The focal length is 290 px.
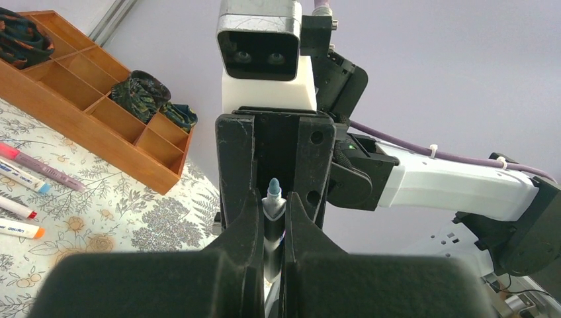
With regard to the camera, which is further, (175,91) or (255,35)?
(175,91)

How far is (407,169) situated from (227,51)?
0.21 metres

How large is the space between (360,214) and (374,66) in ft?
1.16

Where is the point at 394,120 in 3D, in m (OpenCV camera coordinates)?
(0.260, -0.096, 0.654)

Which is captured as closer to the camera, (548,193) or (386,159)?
(386,159)

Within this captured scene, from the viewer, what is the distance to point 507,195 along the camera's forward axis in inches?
12.20

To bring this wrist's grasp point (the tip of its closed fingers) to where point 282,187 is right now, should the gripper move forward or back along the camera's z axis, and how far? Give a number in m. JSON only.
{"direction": "forward", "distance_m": 0.022}

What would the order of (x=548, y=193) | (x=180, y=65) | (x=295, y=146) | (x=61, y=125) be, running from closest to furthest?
1. (x=295, y=146)
2. (x=548, y=193)
3. (x=61, y=125)
4. (x=180, y=65)

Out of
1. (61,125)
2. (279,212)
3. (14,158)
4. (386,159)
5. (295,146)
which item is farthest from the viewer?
(61,125)

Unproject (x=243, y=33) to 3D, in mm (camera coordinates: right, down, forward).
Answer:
(-19, -61, 135)

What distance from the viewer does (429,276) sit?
3.2cm

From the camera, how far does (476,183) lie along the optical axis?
0.30 metres

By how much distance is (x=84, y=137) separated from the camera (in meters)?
0.43

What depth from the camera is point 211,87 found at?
0.71 m

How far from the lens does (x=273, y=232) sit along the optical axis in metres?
0.11

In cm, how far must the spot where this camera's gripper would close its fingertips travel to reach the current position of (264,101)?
6.2

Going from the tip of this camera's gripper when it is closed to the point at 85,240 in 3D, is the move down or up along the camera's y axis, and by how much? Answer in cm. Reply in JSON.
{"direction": "down", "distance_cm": 7.6}

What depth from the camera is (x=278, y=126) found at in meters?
0.16

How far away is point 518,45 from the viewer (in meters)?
0.58

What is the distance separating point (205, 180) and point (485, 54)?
2.192 feet

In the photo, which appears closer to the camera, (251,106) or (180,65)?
(251,106)

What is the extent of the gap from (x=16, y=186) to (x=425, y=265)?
0.43m

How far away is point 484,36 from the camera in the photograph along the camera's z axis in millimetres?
591

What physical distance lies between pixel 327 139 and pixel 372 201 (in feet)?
0.49

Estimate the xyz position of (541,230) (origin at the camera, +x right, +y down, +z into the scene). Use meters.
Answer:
(0.289, 0.077, 0.314)

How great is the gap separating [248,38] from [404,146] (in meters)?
0.24

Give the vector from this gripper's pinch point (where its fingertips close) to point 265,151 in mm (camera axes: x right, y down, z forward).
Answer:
(-7, -25, 19)
